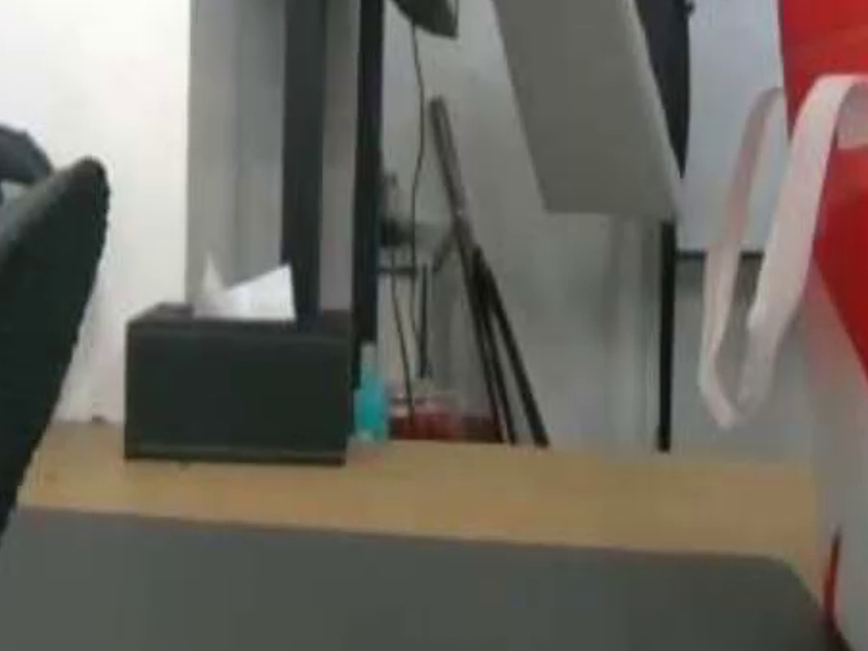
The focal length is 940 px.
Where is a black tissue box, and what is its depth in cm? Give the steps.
Location: (219, 388)
Edges: (128, 381), (353, 388)
Span in the image = √((353 - 128)² + (388 - 381)²) = 225 px
True span ≈ 20.2 cm
Distance from the camera = focal length × true span / span in the image = 940 × 20.2 / 225 = 84.4 cm
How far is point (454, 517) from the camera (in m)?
0.745
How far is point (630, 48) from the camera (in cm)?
182.4
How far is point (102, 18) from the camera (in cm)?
96.5
